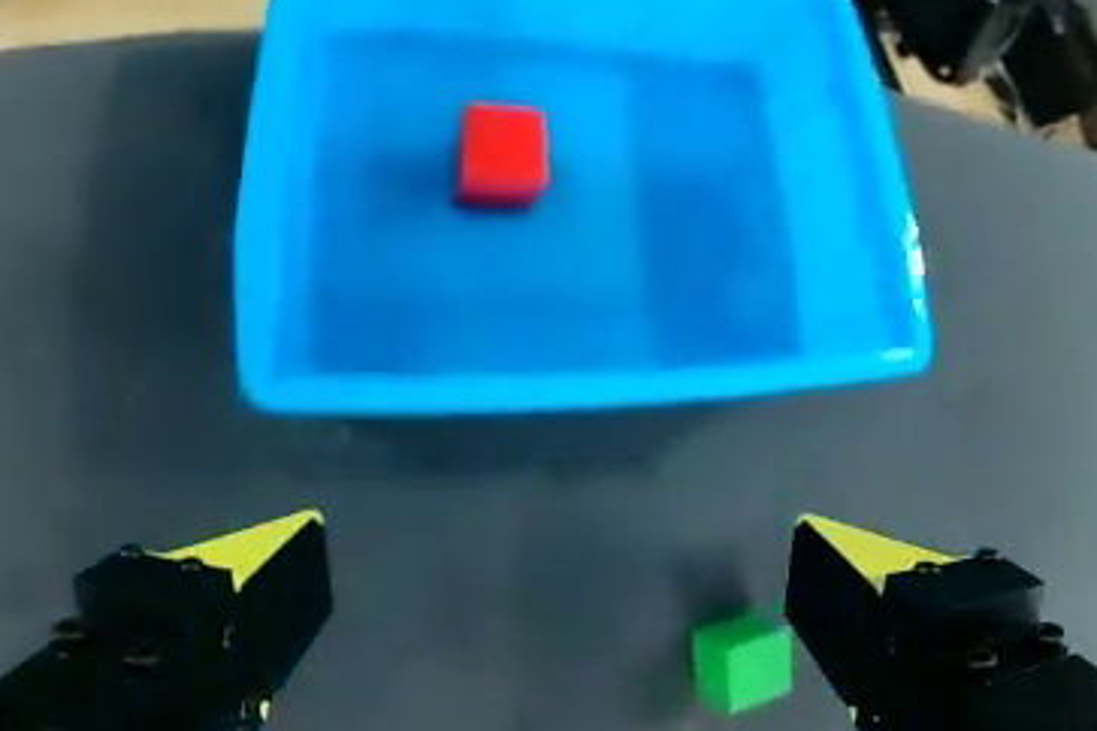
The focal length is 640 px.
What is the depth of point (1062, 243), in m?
0.367
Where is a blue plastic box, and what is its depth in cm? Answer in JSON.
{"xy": [321, 306], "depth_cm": 21.8}
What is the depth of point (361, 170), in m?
0.232
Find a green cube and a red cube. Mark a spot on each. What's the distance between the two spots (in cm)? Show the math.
Green cube: pixel (747, 660), depth: about 20.5 cm
Red cube: pixel (500, 155), depth: about 21.7 cm
Gap across the image: about 20.8 cm
Depth gap = 21.7 - 20.5 = 1.2 cm
Straight-line distance = sqrt(gap across the image^2 + depth gap^2) = sqrt(20.8^2 + 1.2^2) = 20.8 cm
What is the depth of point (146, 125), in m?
0.213
